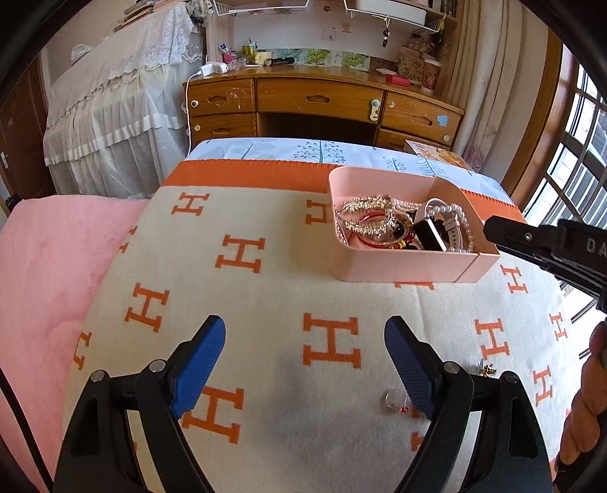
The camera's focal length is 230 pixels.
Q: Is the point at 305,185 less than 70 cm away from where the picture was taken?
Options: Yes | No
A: Yes
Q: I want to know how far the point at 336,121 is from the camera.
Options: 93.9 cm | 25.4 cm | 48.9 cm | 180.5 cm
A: 93.9 cm
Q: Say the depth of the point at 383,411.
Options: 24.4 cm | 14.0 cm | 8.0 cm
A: 14.0 cm
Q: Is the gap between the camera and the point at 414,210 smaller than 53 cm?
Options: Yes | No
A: Yes
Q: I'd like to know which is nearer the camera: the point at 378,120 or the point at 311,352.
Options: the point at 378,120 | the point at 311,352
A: the point at 311,352
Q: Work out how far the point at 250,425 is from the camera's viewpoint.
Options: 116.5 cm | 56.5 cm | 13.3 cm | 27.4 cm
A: 13.3 cm
